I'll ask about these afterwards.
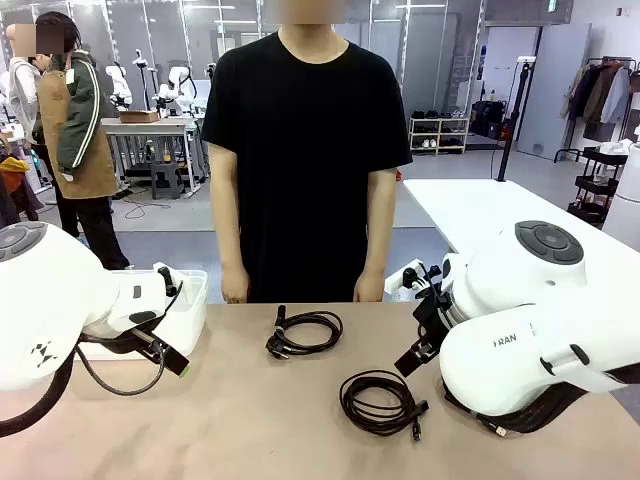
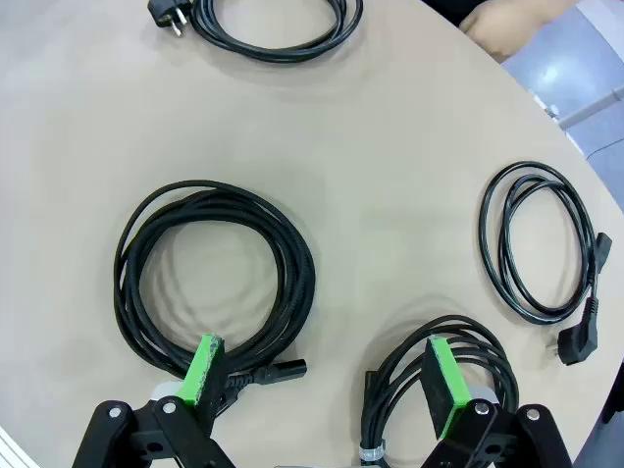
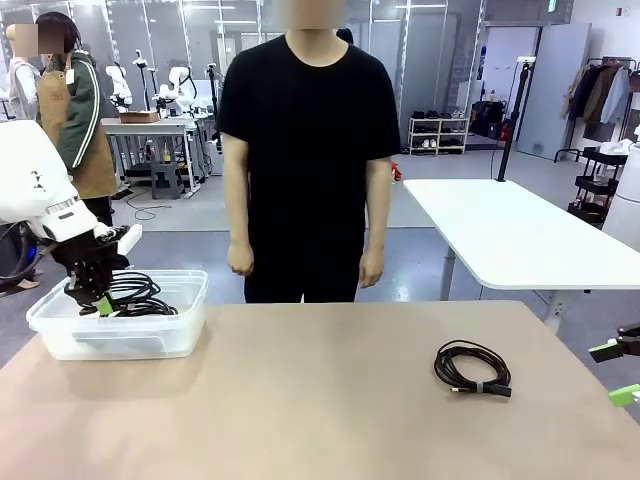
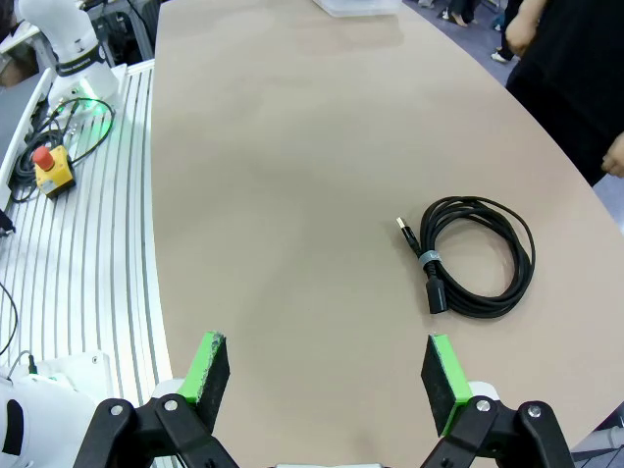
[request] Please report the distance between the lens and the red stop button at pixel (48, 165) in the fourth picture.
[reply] About 0.554 m.
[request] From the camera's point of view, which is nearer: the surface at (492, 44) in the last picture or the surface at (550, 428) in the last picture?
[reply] The surface at (550, 428) in the last picture.
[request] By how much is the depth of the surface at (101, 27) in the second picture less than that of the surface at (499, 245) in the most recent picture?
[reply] 0.107 m.
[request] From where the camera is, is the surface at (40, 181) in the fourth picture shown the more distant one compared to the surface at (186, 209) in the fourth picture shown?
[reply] Yes.
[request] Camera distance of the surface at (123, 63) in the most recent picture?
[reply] About 2.086 m.
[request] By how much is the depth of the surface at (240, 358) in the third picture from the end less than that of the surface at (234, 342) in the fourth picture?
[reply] 0.089 m.
